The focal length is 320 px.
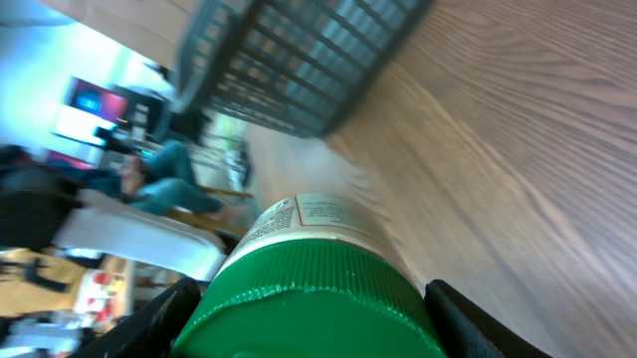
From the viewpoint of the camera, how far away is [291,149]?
73.8 centimetres

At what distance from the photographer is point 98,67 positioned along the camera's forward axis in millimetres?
3107

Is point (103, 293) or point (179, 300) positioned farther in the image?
point (103, 293)

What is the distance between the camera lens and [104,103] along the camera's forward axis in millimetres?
2818

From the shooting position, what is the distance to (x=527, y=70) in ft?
1.26

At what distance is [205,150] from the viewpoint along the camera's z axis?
2.97m

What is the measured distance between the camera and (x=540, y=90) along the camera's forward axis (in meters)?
0.37

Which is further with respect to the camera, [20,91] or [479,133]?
[20,91]

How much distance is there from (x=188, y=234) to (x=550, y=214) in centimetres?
43.5

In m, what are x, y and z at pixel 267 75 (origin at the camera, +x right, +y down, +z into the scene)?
(-0.073, -0.154, 0.487)

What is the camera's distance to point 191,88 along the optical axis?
456mm

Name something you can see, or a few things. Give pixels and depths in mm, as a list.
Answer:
- green lid (318, 297): 68 mm

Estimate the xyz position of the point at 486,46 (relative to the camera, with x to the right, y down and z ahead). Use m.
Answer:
(0.233, -0.179, 0.437)

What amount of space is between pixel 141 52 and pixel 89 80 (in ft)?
9.76

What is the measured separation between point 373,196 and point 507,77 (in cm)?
24.0

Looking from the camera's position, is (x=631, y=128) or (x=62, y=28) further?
(x=62, y=28)

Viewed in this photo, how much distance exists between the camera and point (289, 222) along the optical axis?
0.333ft

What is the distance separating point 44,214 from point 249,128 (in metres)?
0.65
